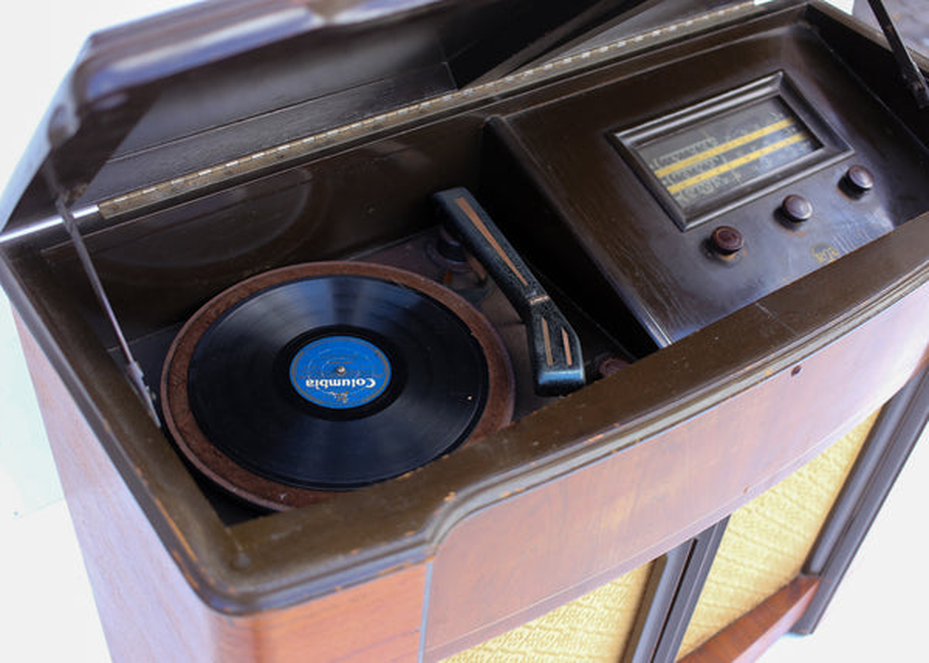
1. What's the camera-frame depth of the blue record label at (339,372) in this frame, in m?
Around 1.215 metres.
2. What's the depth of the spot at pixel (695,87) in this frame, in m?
Around 1.426 metres.
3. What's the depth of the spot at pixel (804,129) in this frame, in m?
Around 1.447 metres.
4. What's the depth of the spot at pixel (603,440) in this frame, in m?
Around 1.026 metres.
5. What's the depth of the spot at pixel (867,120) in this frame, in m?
Around 1.477 metres.
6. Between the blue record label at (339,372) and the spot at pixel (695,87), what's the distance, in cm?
Best guess: 47.4 centimetres.
